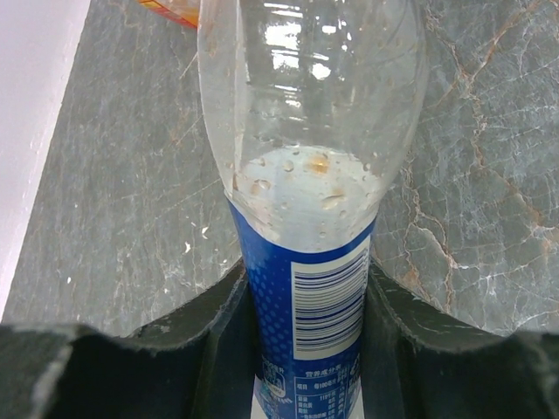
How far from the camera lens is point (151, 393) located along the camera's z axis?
0.051 m

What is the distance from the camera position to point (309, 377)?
10.4 centimetres

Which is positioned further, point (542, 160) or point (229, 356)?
point (542, 160)

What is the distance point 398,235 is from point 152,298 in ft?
0.819

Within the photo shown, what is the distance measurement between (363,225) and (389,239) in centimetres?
16.9

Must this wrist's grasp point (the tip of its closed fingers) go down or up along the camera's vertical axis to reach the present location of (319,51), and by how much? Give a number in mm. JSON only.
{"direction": "up", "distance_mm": 54}

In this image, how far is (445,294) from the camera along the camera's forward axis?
0.723 feet

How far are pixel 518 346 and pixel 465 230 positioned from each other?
0.211m

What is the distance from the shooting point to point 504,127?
0.736ft

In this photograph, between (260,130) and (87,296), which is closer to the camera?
(260,130)

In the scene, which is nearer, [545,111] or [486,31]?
[545,111]

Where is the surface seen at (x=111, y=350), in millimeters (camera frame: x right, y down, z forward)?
(-17, 15, 41)

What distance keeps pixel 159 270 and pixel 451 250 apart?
274 mm

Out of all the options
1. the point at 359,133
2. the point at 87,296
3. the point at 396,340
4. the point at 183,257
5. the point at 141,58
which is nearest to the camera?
the point at 396,340

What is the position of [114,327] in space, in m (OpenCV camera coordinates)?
(-0.166, 0.120, 0.398)

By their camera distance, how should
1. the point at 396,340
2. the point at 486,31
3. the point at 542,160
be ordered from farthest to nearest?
the point at 486,31 → the point at 542,160 → the point at 396,340

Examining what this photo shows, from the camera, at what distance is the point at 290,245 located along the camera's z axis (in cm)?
8.7

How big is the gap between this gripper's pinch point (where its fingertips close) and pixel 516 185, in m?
0.148

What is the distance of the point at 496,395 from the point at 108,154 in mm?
527

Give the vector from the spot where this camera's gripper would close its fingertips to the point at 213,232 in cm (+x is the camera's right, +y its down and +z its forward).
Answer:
(-7.1, 0.2, 20.2)

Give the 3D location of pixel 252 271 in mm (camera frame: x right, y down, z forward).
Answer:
(-7, 16, 99)

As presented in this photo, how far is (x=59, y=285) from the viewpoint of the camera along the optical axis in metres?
0.482

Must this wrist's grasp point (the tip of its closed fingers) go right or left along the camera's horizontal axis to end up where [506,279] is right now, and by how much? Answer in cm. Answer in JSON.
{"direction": "right", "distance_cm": 11.7}

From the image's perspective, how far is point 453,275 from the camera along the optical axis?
0.722 feet

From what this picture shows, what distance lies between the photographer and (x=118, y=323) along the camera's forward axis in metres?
0.397

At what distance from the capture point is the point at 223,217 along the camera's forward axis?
349 millimetres

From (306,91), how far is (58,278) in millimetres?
502
